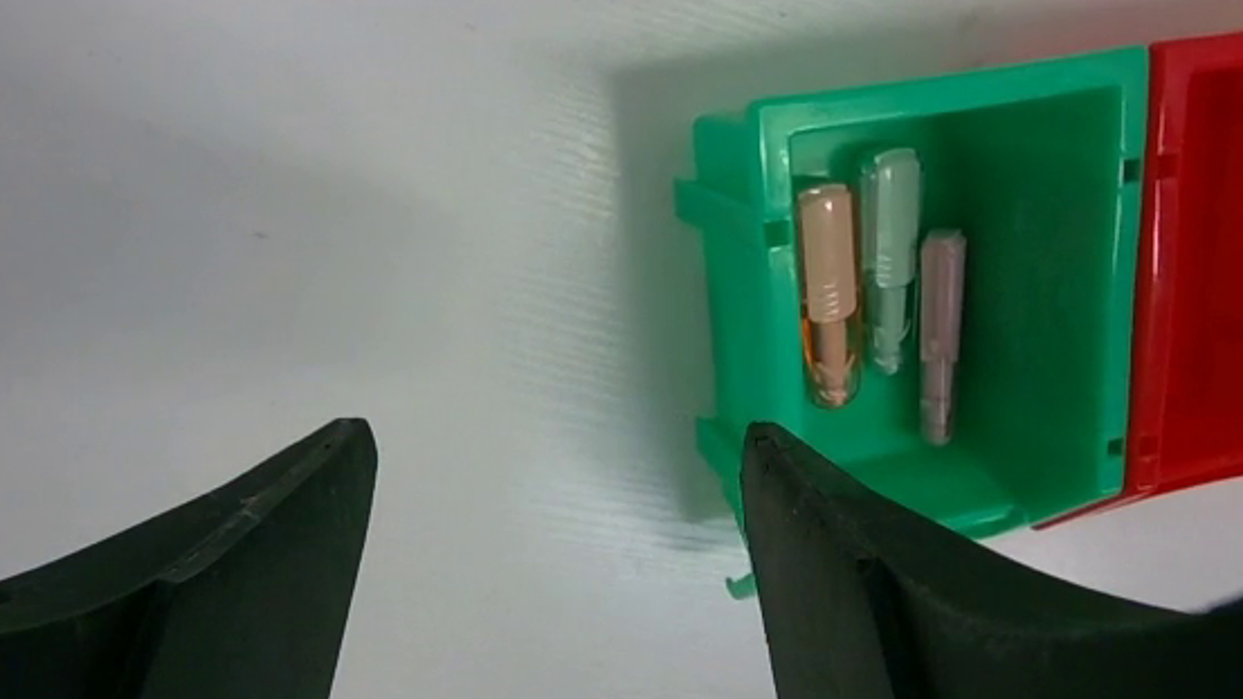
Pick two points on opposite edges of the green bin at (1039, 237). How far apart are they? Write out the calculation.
Real size ≈ 12.3 cm
Edges: (714, 322), (1130, 286)
Size in the image = √((1130 − 714)² + (322 − 286)²) = 418 px
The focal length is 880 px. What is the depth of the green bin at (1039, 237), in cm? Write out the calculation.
Depth = focal length × real size / size in the image = 880 × 12.3 / 418 = 25.9 cm
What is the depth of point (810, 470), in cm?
11.5
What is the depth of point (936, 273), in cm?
30.7
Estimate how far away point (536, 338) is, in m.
0.304
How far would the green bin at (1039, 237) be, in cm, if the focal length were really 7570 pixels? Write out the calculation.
Depth = focal length × real size / size in the image = 7570 × 12.3 / 418 = 222.8 cm
